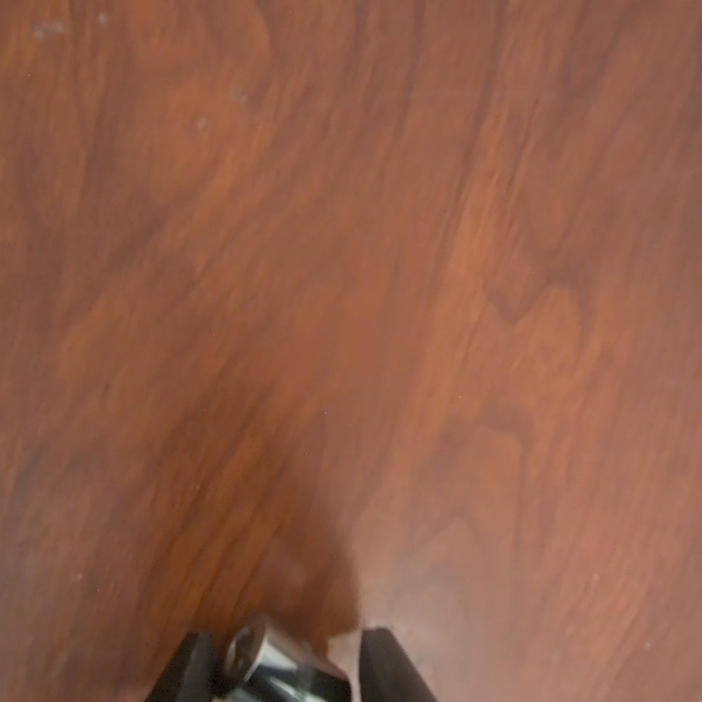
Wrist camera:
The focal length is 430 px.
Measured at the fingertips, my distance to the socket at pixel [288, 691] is 0.5 in.
